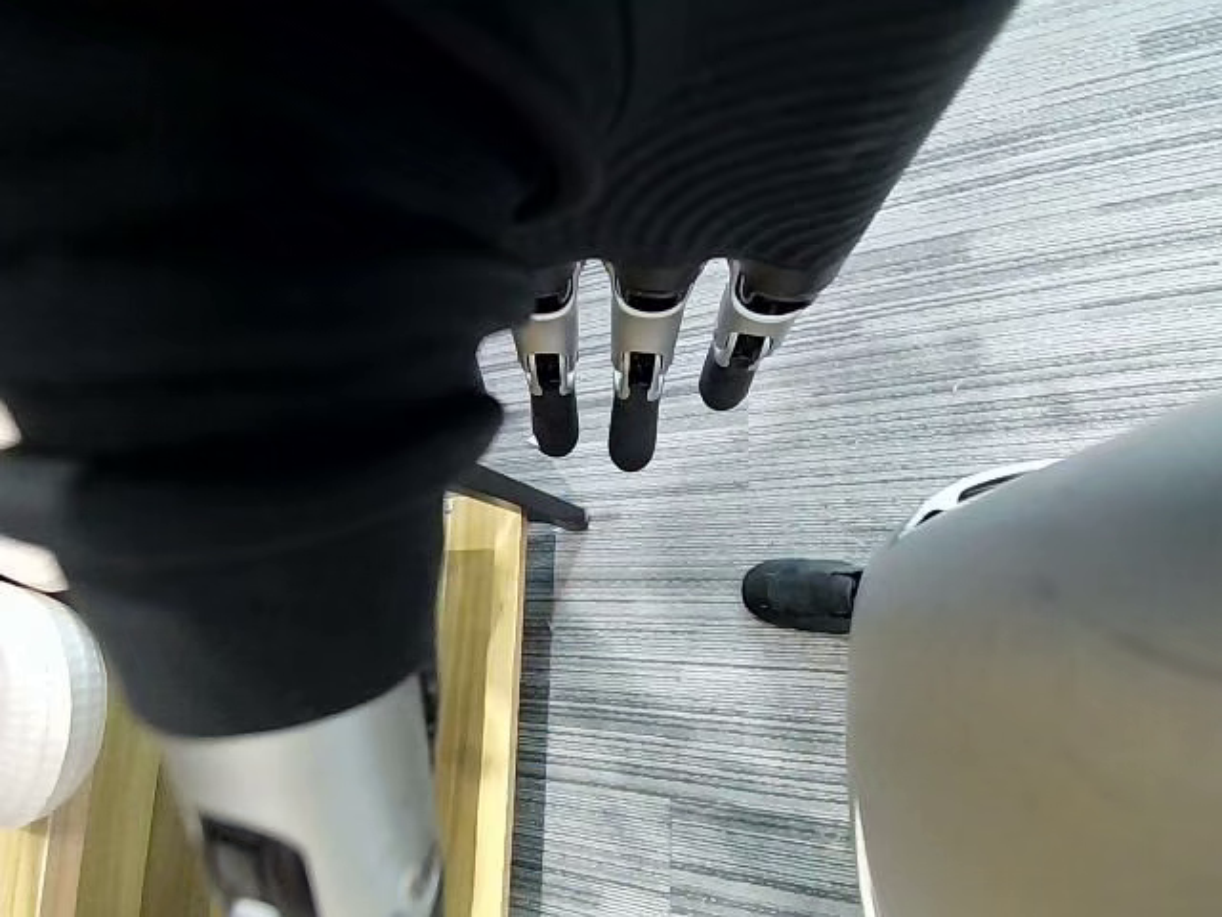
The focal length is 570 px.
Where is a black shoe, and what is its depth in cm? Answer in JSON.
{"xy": [787, 593], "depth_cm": 51.8}
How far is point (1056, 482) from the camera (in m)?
0.13
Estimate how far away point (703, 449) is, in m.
0.60
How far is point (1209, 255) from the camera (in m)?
0.45
